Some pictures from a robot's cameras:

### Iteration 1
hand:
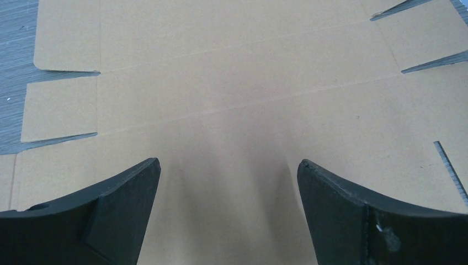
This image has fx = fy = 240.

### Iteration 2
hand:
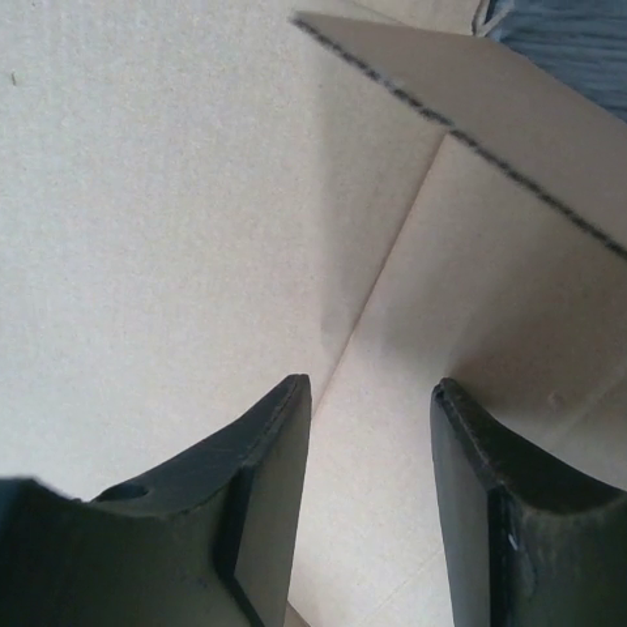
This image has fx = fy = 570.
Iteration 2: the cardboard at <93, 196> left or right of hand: left
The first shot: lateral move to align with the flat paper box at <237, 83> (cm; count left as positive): -0.9
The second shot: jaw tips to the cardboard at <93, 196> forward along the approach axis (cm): 7.3
